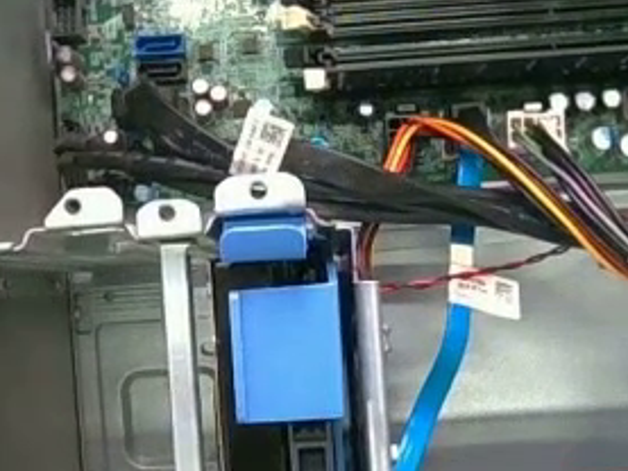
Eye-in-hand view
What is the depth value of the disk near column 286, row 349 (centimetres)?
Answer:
17.4 cm from the camera.
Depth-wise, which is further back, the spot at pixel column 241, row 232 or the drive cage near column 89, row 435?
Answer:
That would be the drive cage near column 89, row 435.
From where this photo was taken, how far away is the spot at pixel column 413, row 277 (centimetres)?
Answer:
Looks like 33.2 cm.
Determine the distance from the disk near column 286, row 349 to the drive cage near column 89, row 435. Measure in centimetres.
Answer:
About 17.6 cm apart.
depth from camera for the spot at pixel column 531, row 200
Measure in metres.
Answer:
Close to 0.266 m.
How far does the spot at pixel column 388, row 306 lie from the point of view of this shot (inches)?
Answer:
Approximately 13.1 in.
